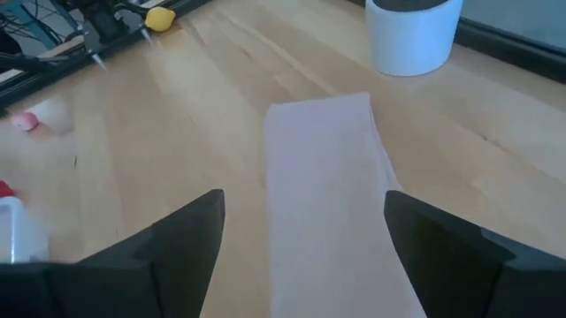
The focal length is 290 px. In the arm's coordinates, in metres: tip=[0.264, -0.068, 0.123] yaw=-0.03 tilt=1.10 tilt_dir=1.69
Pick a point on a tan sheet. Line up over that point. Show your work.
Tan sheet: at (323, 177)
Where the gripper would land: (349, 300)
Error right in the picture ≈ -0.008 m
Error up in the picture ≈ 0.104 m
Picture right, in the arm's axes = (cos(yaw), sin(yaw)) = (cos(-0.03), sin(-0.03)) = (1.000, -0.030)
Picture up, in the arm's axes = (-sin(yaw), cos(yaw)) = (0.030, 1.000)
Move = error right * picture right + error up * picture up = -0.008 * (1.000, -0.030) + 0.104 * (0.030, 1.000) = (-0.005, 0.104) m
Target = tip + move = (0.264, -0.068) + (-0.005, 0.104) = (0.259, 0.036) m
Distance to move = sqrt((-0.005)^2 + 0.104^2) = 0.104 m
Lined up to begin with (within 0.02 m)? 0.104 >= 0.02, so no
